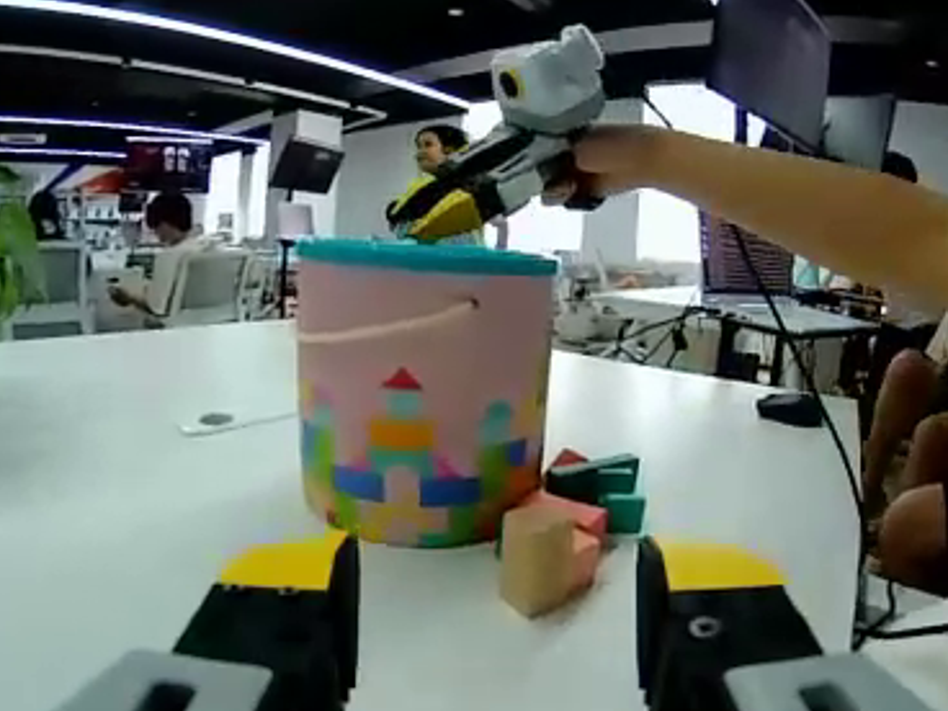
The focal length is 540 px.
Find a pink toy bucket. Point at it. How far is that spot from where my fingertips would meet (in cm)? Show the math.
Where the fingertips would meet: at (473, 513), depth ≈ 12.4 cm
Pink toy bucket: at (421, 392), depth ≈ 33.1 cm
Forward = object depth − fingertip depth = 33.1 − 12.4 = 20.7 cm
Right of the fingertips ≈ -3.7 cm
Down from the fingertips ≈ 0.4 cm
Distance = √(forward² + right² + down²) = √(20.7² + (-3.7)² + 0.4²) = 21.0 cm
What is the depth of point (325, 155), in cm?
347.7
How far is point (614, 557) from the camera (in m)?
0.344
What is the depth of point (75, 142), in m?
5.096
